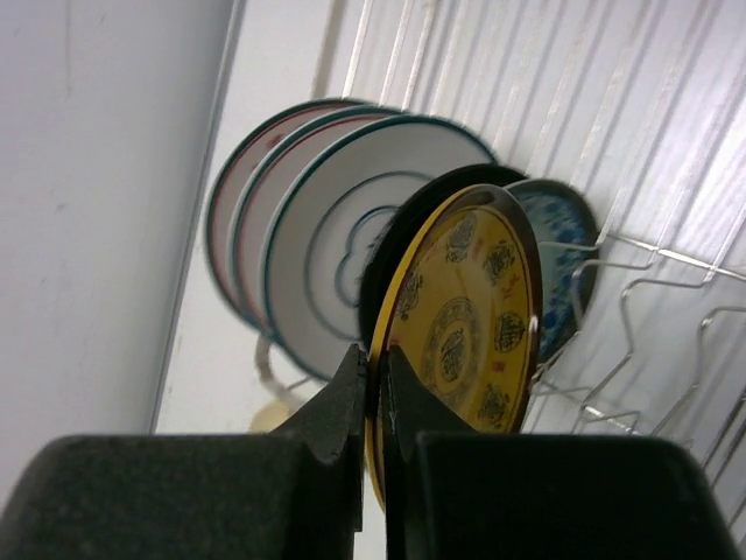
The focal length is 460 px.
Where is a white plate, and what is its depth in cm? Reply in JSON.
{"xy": [330, 218], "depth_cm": 26.2}
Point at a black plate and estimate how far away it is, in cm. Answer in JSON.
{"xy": [413, 212], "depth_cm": 23.7}
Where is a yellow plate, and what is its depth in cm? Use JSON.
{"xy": [462, 303], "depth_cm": 19.1}
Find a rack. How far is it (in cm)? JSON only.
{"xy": [612, 98], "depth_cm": 29.0}
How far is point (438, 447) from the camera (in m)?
0.034
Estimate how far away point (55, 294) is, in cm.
58.2
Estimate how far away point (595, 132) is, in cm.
29.8
